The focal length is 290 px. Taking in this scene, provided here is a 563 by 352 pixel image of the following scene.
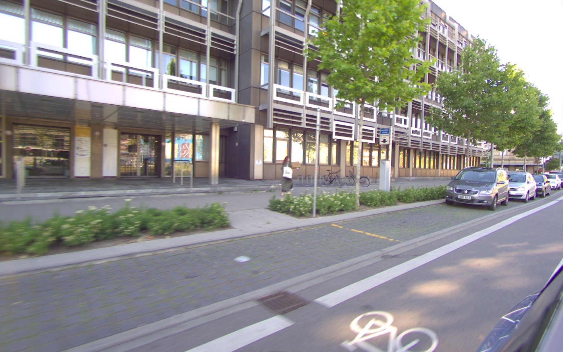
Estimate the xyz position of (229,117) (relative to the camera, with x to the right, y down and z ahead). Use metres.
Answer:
(-1.93, -2.11, 11.60)

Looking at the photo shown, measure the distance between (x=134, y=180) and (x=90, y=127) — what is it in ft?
12.7

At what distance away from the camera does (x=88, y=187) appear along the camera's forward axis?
9.49m

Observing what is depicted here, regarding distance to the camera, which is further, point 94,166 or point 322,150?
point 322,150

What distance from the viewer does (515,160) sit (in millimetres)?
65684

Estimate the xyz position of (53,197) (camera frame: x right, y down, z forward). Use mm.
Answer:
(-6589, 711, 8539)

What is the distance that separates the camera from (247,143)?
16.3 metres

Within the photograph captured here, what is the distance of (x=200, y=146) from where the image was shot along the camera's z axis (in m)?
17.8

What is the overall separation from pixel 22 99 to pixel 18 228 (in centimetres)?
652

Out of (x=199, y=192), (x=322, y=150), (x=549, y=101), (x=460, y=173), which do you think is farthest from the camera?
(x=549, y=101)

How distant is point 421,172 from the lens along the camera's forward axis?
111 feet

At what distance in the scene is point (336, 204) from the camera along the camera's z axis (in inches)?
361

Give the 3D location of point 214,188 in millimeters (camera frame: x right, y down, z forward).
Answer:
(-2627, 638, 12107)

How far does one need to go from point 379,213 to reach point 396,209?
1063mm

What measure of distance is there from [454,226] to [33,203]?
11.5 m

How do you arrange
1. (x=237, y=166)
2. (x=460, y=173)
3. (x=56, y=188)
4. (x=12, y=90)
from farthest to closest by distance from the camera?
(x=237, y=166)
(x=460, y=173)
(x=56, y=188)
(x=12, y=90)

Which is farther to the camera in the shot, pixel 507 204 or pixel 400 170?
pixel 400 170

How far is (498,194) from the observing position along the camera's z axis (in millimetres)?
11595

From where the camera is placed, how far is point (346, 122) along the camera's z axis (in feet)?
64.0

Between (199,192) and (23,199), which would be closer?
(23,199)

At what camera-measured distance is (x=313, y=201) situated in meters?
8.63

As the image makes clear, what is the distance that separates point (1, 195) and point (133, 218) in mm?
5692

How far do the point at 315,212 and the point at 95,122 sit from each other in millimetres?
11844
